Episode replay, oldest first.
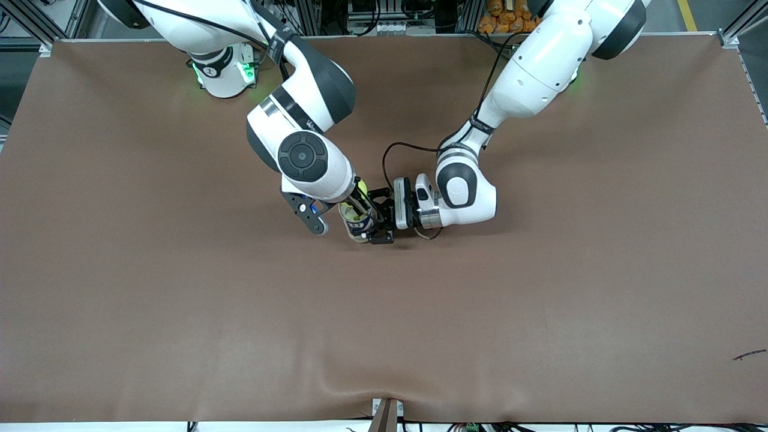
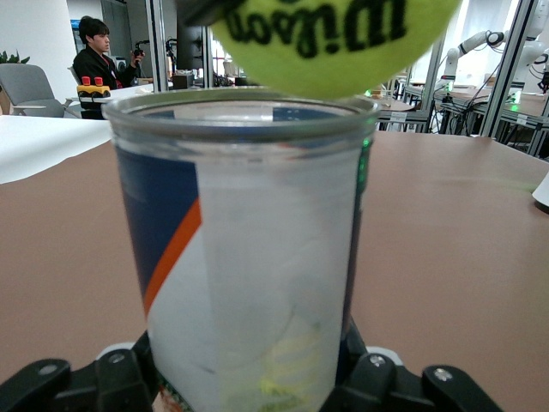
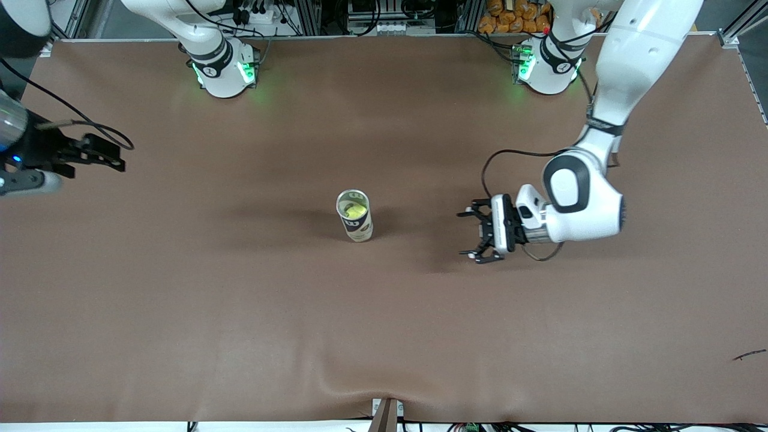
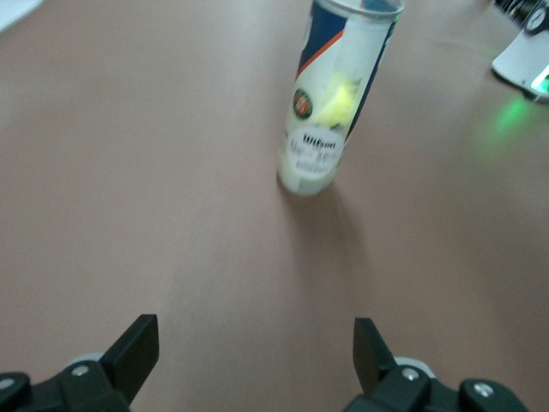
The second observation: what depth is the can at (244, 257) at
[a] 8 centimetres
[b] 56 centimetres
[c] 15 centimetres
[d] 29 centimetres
[a] 8 centimetres
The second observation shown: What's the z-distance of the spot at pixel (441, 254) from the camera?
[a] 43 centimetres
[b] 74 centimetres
[a] 43 centimetres
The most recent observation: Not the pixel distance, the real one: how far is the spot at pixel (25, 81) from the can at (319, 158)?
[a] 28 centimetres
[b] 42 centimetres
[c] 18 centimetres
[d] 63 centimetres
[b] 42 centimetres
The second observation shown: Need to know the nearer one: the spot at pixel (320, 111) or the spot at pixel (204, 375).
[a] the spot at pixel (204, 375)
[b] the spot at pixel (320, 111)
[a] the spot at pixel (204, 375)
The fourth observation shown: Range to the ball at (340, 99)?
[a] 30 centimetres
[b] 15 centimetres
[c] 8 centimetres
[a] 30 centimetres
